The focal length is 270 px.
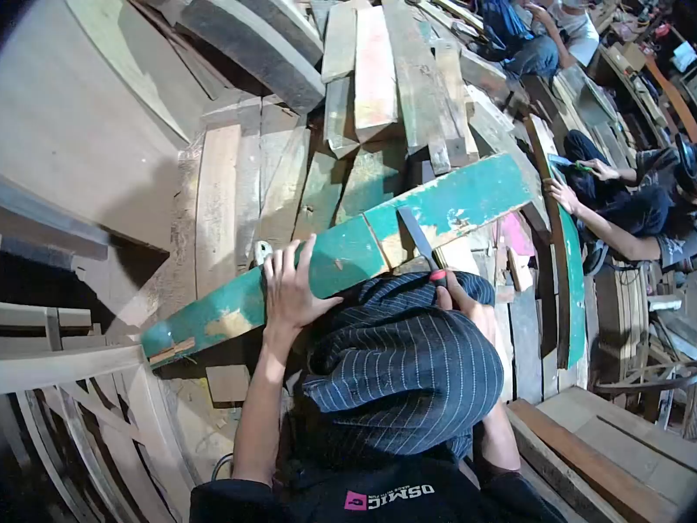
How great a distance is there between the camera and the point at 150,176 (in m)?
0.521

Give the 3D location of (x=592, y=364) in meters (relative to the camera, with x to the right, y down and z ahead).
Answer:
(1.047, 0.450, 0.722)

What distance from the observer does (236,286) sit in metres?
0.460

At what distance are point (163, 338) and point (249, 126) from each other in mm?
622

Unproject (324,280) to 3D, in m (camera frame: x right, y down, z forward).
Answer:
(-0.039, 0.031, 0.424)

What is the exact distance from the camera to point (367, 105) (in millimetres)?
522

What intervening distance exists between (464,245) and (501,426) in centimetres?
54.0

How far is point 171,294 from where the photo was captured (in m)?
0.577

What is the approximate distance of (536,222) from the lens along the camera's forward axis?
74.1 cm

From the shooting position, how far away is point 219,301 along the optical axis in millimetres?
465

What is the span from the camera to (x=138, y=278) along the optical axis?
55.8cm

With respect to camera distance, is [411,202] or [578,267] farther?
[578,267]

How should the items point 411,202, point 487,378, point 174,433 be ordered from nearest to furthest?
point 487,378 → point 411,202 → point 174,433

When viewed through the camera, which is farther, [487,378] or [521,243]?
[521,243]

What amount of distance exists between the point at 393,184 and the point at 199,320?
475 mm

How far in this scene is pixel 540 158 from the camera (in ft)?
2.379

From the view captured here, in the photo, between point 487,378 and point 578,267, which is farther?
point 578,267

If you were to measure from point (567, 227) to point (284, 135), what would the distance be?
0.945 m

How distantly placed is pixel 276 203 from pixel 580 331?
101.5 centimetres

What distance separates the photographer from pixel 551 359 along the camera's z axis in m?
0.706

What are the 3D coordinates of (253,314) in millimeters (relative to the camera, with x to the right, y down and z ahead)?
(-168, 92, 443)

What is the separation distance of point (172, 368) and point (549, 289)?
1203mm

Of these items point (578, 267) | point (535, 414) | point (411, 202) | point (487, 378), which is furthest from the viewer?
point (578, 267)
